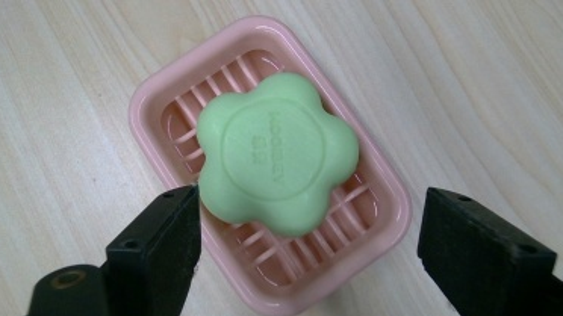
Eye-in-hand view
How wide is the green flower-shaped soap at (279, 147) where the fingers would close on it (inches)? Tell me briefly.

2.2 in

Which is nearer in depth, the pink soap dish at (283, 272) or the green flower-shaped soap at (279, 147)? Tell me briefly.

The green flower-shaped soap is closer to the camera.

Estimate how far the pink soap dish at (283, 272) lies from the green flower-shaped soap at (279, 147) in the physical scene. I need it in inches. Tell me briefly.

The distance is about 2.4 in.

